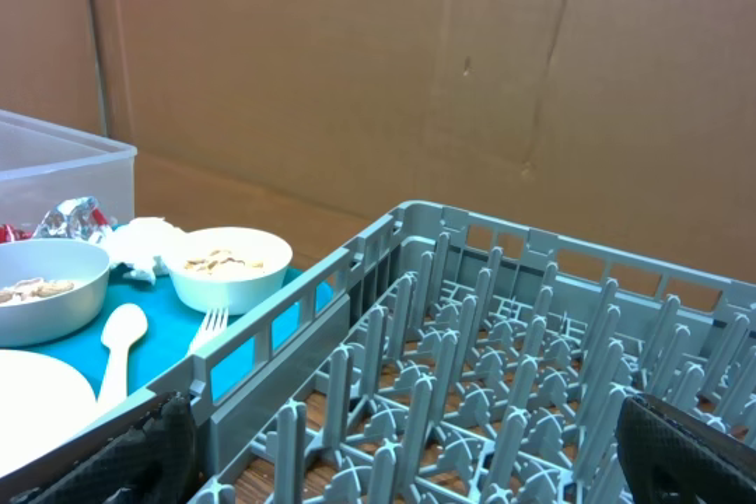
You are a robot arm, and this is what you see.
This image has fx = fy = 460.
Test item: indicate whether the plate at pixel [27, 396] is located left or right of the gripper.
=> Left, no doubt.
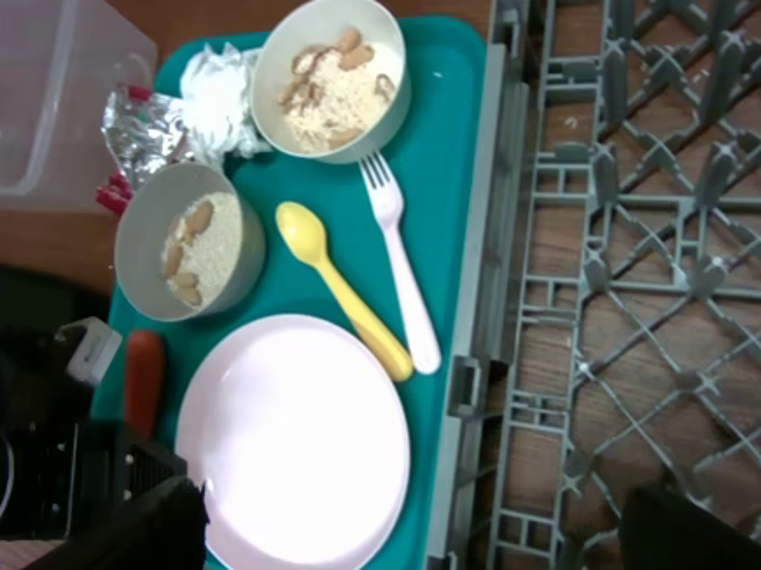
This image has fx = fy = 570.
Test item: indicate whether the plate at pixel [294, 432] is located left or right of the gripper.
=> Left, no doubt.
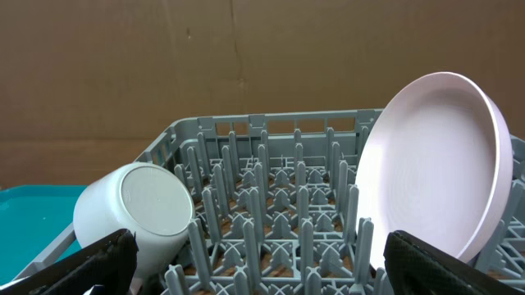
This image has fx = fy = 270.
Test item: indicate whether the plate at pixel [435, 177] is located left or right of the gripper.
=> Right, no doubt.
